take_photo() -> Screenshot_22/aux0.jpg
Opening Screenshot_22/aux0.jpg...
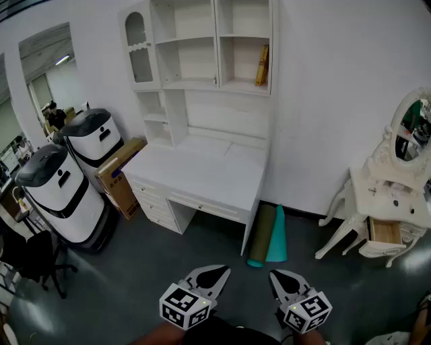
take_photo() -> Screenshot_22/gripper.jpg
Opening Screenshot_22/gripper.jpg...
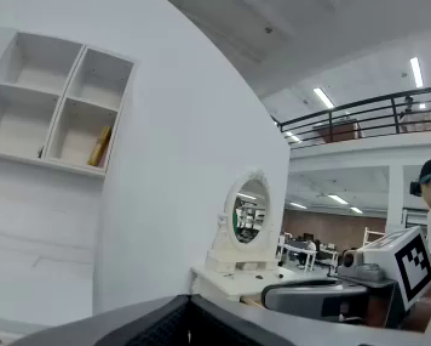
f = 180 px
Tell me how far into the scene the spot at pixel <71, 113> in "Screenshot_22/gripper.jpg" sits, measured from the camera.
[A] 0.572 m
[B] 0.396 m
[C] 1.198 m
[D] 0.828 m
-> [D] 0.828 m
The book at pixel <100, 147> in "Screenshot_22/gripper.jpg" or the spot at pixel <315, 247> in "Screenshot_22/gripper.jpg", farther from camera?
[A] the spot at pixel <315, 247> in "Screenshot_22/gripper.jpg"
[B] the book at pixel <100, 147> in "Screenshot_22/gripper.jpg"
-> [A] the spot at pixel <315, 247> in "Screenshot_22/gripper.jpg"
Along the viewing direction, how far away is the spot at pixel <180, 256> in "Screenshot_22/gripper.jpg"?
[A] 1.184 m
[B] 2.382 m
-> [A] 1.184 m
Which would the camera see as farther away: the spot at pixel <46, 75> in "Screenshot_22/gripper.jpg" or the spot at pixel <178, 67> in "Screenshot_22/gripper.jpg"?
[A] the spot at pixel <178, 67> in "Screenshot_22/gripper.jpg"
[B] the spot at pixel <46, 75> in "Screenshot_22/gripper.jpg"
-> [A] the spot at pixel <178, 67> in "Screenshot_22/gripper.jpg"
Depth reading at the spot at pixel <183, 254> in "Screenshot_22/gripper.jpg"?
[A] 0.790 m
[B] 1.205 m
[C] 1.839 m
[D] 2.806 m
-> [B] 1.205 m
